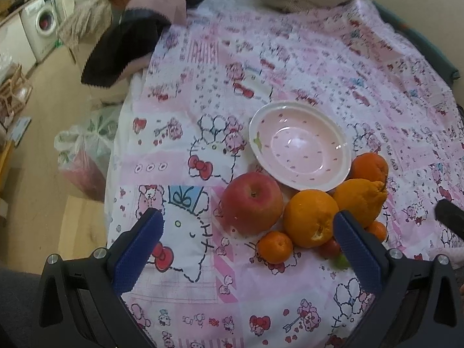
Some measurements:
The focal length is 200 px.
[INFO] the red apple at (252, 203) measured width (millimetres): 78
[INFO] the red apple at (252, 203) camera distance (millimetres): 230
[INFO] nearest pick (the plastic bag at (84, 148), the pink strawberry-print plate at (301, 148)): pink strawberry-print plate
